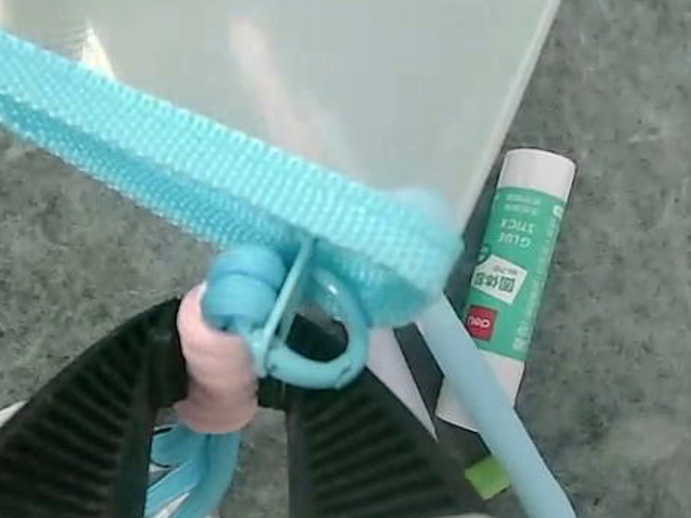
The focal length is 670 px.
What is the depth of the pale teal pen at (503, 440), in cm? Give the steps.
Actual size ≈ 1.0 cm
Opposite edges: (489, 449), (524, 428)
Apparent size = √((524 − 489)² + (449 − 428)²) = 41 px
Distance = focal length × actual size ÷ apparent size = 670 × 1.0 ÷ 41 = 16.3 cm
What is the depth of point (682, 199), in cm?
21.7
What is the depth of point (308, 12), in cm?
19.8
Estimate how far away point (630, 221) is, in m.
0.213
